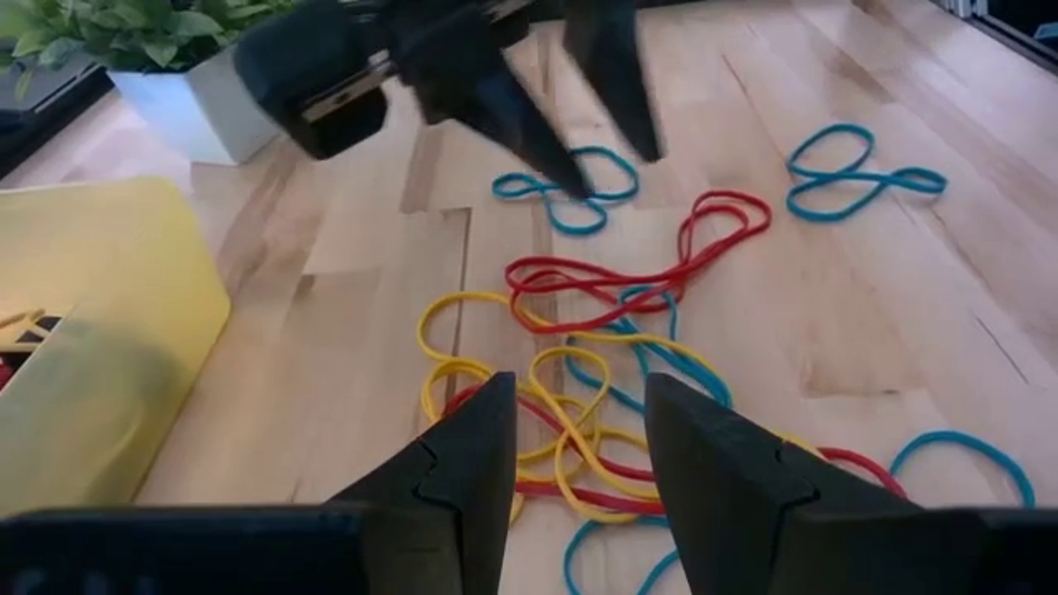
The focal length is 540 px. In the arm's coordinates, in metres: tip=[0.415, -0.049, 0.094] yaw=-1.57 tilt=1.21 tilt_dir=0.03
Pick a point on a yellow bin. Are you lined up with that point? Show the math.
Yellow bin: at (98, 331)
Spot straight below the gripper: (590, 566)
Error right in the picture: about -0.162 m
Error up in the picture: about 0.060 m
Picture right, in the arm's axes = (cos(yaw), sin(yaw)) = (cos(-1.57), sin(-1.57)) = (0.001, -1.000)
Picture up, in the arm's axes = (-sin(yaw), cos(yaw)) = (1.000, 0.001)
Move = error right * picture right + error up * picture up = -0.162 * (0.001, -1.000) + 0.060 * (1.000, 0.001) = (0.060, 0.162) m
Goal = tip + move = (0.415, -0.049) + (0.060, 0.162) = (0.475, 0.113) m
Distance to move = sqrt(0.060^2 + 0.162^2) = 0.173 m
Lined up (within 0.02 m)? 0.173 >= 0.02, so no
